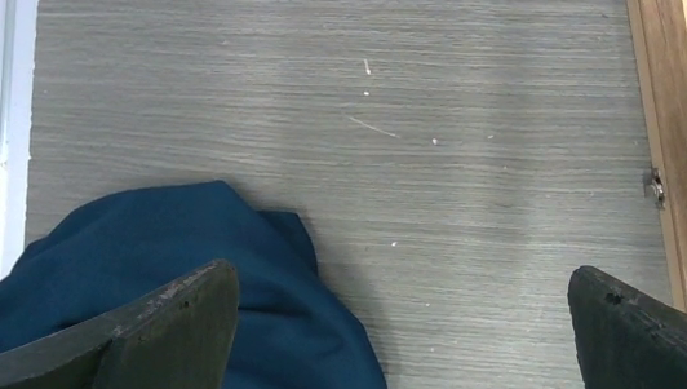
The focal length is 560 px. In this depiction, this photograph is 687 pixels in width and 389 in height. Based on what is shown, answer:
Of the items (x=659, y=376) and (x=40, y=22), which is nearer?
(x=659, y=376)

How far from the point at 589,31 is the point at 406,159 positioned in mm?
144

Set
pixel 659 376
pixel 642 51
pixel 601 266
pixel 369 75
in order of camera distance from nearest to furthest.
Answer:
1. pixel 659 376
2. pixel 642 51
3. pixel 601 266
4. pixel 369 75

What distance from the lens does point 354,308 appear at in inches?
14.84

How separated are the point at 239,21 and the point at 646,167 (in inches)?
11.36

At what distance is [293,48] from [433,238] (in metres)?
0.16

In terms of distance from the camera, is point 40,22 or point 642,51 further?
point 40,22

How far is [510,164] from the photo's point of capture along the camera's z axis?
355 millimetres

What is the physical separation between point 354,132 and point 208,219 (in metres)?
0.11

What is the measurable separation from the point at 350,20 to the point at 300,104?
6.6cm

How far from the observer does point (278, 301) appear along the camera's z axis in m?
0.34

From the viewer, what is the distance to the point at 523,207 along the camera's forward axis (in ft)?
1.16

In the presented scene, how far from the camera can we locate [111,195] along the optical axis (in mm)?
388

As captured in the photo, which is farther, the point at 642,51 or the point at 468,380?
the point at 468,380

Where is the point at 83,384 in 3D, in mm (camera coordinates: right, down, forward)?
(-37, 27, 84)

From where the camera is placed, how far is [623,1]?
340 millimetres

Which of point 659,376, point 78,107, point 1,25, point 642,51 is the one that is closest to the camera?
point 659,376

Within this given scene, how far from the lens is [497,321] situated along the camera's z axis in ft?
1.17

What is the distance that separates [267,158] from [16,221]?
0.655 ft

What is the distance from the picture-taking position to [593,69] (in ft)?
1.13

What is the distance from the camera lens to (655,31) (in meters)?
0.31

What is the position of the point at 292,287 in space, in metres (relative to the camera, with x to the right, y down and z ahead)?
(-0.029, 0.056, 0.338)

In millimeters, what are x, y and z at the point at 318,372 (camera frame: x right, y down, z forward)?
(-14, 109, 344)
